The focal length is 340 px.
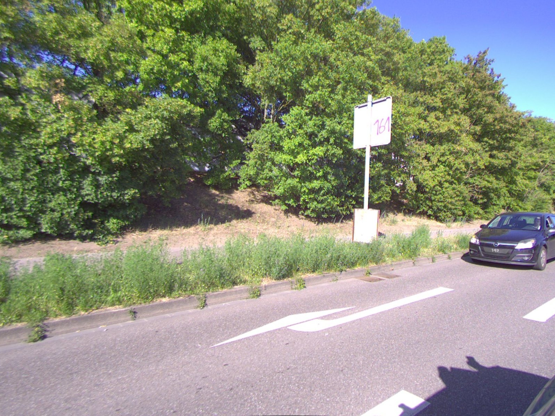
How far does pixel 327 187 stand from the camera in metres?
13.8

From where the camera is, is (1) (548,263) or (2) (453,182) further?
(2) (453,182)

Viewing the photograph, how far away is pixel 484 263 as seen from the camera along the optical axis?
9.19 meters

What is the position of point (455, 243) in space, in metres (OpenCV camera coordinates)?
(6.18, 1.18, 11.54)

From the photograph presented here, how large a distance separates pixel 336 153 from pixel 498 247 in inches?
231

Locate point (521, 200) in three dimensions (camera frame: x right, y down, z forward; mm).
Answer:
(23250, -676, 31587)

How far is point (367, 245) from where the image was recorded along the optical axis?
8345 millimetres

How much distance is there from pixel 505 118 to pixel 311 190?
15610 mm

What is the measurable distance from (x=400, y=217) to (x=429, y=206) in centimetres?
259

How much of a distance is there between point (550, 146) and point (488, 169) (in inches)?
720

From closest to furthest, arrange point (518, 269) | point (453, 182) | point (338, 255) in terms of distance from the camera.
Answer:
point (338, 255) < point (518, 269) < point (453, 182)

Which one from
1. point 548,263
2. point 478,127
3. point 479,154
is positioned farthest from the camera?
point 478,127

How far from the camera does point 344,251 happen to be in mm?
7273

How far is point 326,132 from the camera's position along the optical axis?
12.2 meters

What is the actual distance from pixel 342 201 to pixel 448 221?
31.1 ft

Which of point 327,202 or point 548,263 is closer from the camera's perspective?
point 548,263

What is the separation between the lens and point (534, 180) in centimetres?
3042

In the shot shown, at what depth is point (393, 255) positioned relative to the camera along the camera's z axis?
28.6 feet

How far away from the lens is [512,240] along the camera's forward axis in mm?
8511

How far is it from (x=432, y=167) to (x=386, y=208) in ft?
12.3

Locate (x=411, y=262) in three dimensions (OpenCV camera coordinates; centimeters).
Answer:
(355, 136, 885)

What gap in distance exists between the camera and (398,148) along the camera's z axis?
16.1 meters

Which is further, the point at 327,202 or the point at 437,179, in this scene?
the point at 437,179
